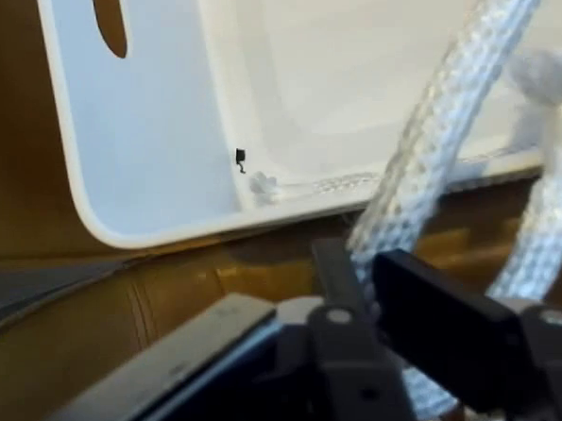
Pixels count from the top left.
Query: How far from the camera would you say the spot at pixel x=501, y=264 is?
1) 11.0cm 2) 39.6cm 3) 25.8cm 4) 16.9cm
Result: 2
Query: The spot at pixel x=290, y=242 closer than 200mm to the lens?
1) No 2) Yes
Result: 1
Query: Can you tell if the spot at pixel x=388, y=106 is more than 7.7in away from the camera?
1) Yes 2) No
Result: 1
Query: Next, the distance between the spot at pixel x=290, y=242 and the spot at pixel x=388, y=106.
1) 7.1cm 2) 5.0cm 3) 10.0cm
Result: 3
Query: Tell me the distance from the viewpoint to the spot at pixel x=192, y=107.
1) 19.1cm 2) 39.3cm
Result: 2
